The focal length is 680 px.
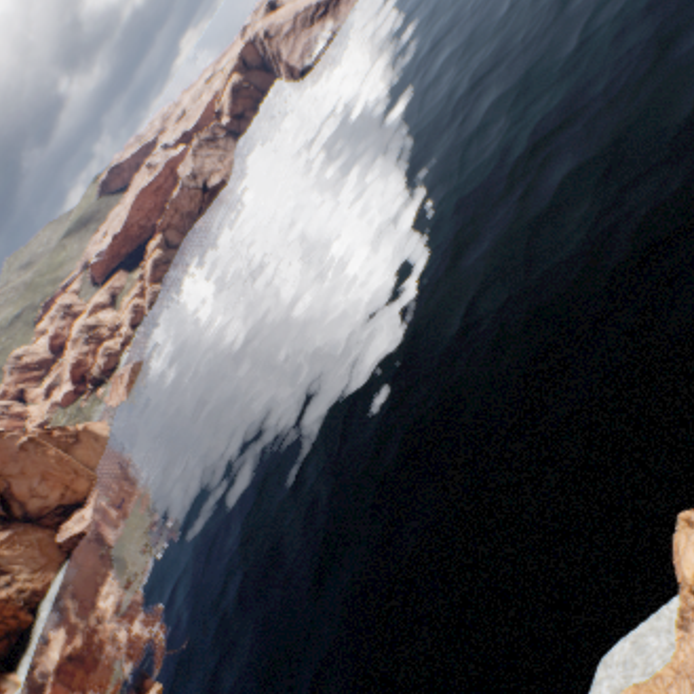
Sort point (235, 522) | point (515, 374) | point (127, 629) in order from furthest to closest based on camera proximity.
point (127, 629) > point (235, 522) > point (515, 374)

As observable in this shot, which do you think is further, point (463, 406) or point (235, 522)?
point (235, 522)

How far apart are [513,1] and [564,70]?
2206cm

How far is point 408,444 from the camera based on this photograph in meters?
48.4

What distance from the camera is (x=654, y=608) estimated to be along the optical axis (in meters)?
28.0

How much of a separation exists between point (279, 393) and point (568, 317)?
117 ft

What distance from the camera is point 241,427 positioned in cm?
7393

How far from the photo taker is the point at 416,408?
50.2 metres

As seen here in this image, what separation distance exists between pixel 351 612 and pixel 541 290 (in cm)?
2512

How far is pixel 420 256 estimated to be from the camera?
6303 centimetres

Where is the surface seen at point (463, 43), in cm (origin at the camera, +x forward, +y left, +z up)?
(8380, -1336, 3435)

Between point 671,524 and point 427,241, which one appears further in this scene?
point 427,241

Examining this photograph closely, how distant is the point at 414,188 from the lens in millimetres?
72236

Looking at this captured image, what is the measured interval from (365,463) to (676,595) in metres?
26.8

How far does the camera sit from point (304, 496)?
55.5 metres

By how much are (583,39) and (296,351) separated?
3857 centimetres

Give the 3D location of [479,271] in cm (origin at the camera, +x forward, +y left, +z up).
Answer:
(5389, -1031, 553)

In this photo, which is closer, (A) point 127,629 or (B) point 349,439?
(B) point 349,439

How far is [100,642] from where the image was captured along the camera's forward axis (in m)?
72.5

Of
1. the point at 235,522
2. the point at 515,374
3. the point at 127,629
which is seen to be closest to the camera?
the point at 515,374

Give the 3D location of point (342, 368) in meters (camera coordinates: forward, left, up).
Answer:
(62.97, 0.42, -2.31)

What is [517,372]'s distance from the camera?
43.7m

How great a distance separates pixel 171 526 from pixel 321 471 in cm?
2771
